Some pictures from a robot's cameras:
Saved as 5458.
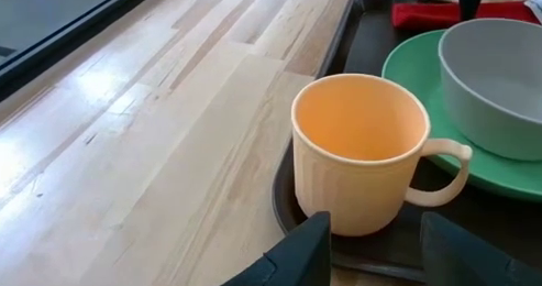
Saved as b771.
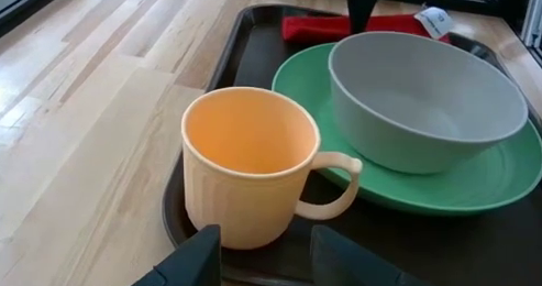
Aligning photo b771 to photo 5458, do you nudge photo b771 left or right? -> right
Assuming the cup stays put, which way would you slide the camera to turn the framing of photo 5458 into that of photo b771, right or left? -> right
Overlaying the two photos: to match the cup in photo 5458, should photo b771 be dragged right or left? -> right
